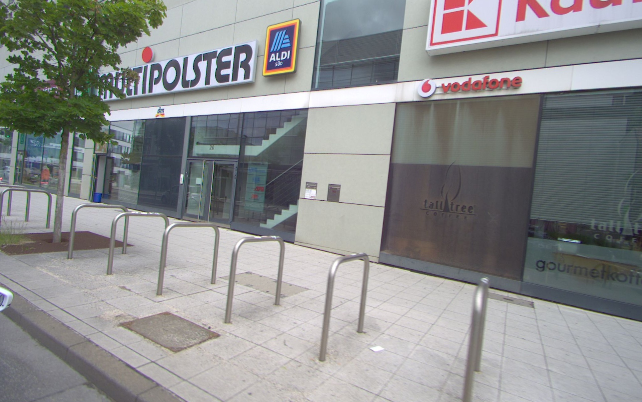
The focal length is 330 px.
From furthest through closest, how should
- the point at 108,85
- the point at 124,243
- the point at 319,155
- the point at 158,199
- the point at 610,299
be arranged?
the point at 158,199 → the point at 319,155 → the point at 124,243 → the point at 108,85 → the point at 610,299

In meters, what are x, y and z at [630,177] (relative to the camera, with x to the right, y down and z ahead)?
(5.43, -0.56, 5.82)

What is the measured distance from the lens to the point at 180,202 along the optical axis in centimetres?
1217

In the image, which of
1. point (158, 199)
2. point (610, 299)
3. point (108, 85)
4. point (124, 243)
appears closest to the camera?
point (610, 299)

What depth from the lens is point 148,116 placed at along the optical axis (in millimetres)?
13541

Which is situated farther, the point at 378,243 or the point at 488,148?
the point at 378,243

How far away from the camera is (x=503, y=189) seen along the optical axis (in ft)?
22.3

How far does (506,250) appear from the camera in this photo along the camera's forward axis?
672 cm

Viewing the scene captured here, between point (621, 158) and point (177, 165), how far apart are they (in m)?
12.7

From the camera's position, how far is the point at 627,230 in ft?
18.8

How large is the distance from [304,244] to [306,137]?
373 centimetres

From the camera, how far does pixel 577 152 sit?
6.23 meters

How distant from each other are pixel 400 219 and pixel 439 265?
4.39 feet

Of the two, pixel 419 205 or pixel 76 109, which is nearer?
pixel 76 109

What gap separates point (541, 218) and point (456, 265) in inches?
72.9

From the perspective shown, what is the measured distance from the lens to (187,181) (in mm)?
11763

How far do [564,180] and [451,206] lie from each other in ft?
6.80

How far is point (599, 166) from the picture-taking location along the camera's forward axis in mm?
6030

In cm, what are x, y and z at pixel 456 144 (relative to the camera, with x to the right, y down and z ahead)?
(297, -138, 728)

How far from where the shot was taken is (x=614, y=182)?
594cm

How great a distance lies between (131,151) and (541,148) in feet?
66.3

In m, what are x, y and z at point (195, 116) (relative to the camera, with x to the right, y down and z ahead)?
(-4.58, -3.27, 11.95)

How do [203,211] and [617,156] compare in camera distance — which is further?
[203,211]
